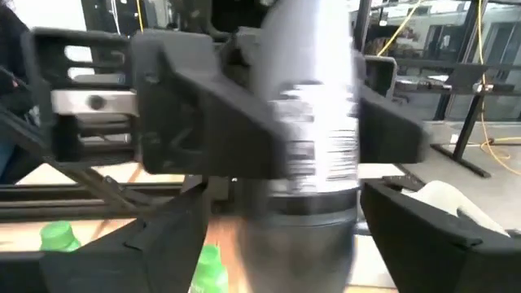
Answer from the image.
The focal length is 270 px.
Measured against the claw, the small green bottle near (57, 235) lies left.
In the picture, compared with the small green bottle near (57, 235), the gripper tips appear higher.
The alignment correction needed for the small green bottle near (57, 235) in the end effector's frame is 0.200 m to the left and 0.102 m down.
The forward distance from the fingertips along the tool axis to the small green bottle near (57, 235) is 0.097 m.
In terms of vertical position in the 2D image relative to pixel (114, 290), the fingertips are further up.
